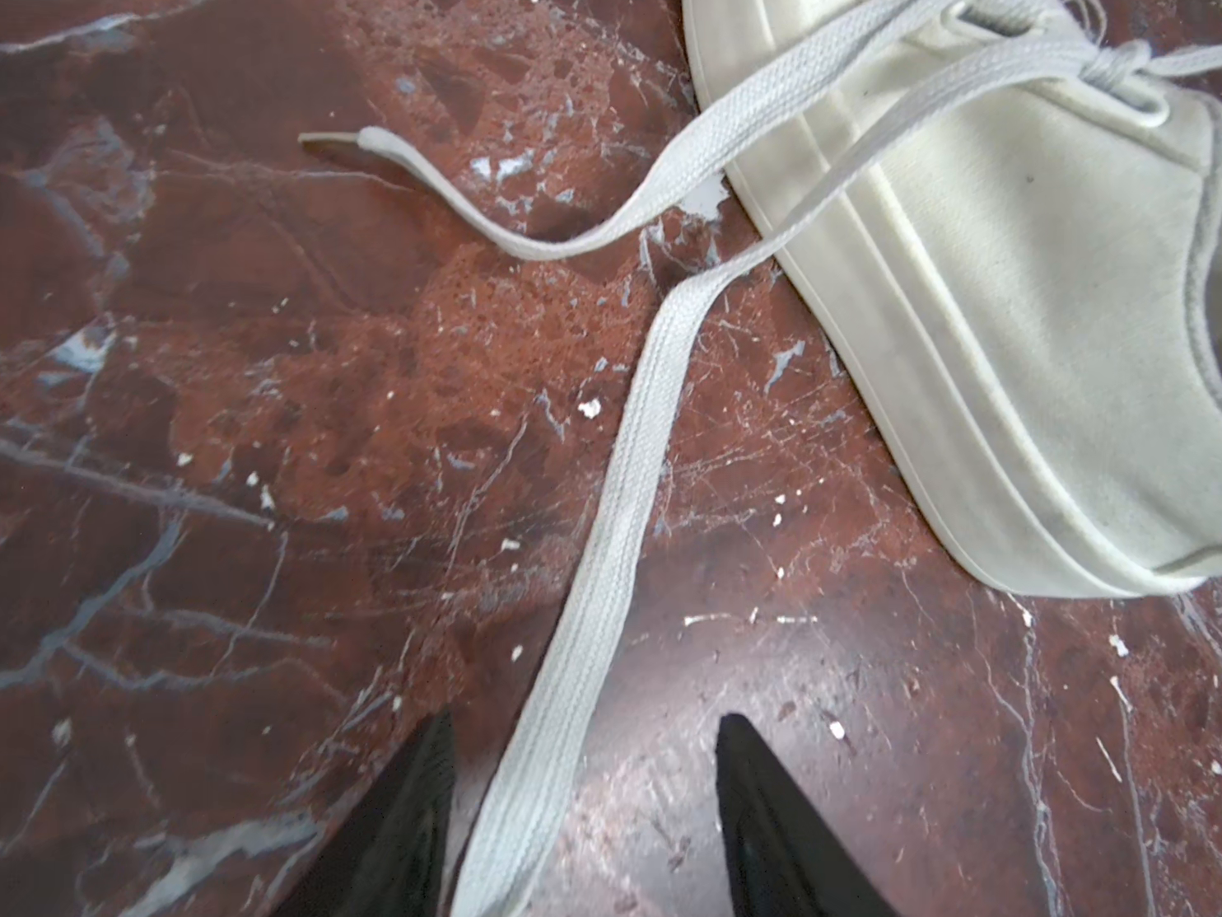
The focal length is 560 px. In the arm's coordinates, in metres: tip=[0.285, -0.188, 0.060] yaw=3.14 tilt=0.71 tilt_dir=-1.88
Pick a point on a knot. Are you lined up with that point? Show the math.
Knot: pixel (1122, 59)
Going straight down, the gripper lands at: (528, 683)
Gap right in the picture ≈ 0.121 m
Gap up in the picture ≈ 0.132 m
Picture right, in the arm's axes = (cos(yaw), sin(yaw)) = (cos(3.14), sin(3.14)) = (-1.000, 0.002)
Picture up, in the arm's axes = (-sin(yaw), cos(yaw)) = (-0.002, -1.000)
Move = gap right × picture right + gap up × picture up = 0.121 × (-1.000, 0.002) + 0.132 × (-0.002, -1.000) = (-0.121, -0.132) m
New position = tip + move = (0.285, -0.188) + (-0.121, -0.132) = (0.164, -0.320) m
Length of the move = √((-0.121)² + (-0.132)²) = 0.179 m
Lined up (within 0.02 m)? 0.179 ≥ 0.02, so no
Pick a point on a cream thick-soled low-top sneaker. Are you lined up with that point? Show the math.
Cream thick-soled low-top sneaker: pixel (1106, 358)
Going straight down, the gripper lands at: (528, 683)
Gap right in the picture ≈ 0.122 m
Gap up in the picture ≈ 0.071 m
Picture right, in the arm's axes = (cos(yaw), sin(yaw)) = (cos(3.14), sin(3.14)) = (-1.000, 0.002)
Picture up, in the arm's axes = (-sin(yaw), cos(yaw)) = (-0.002, -1.000)
Move = gap right × picture right + gap up × picture up = 0.122 × (-1.000, 0.002) + 0.071 × (-0.002, -1.000) = (-0.122, -0.071) m
New position = tip + move = (0.285, -0.188) + (-0.122, -0.071) = (0.163, -0.259) m
Length of the move = √((-0.122)² + (-0.071)²) = 0.141 m
Lined up (within 0.02 m)? 0.141 ≥ 0.02, so no
